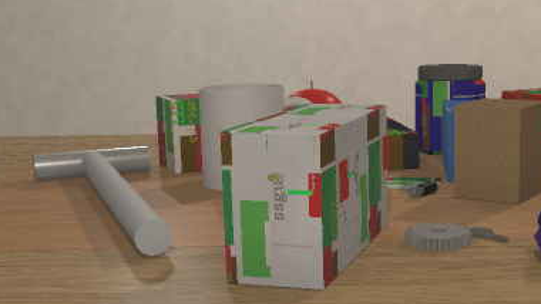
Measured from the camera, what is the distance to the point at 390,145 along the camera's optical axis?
844mm

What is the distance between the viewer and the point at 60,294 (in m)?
0.507

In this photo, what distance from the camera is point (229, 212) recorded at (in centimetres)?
49.9

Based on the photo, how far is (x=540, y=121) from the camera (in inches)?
27.50

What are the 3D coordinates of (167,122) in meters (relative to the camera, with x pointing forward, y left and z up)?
(0.886, 0.106, 0.031)

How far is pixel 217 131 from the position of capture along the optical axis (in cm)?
77.5

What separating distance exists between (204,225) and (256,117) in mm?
149

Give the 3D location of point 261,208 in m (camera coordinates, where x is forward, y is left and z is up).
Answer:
(0.491, 0.005, -0.033)

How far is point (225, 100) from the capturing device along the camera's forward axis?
76.6cm

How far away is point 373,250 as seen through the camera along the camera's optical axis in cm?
56.3

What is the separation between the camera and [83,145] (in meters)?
1.097

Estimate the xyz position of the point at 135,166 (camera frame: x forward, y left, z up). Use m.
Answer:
(0.882, 0.137, -0.015)

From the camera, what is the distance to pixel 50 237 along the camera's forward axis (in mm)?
639
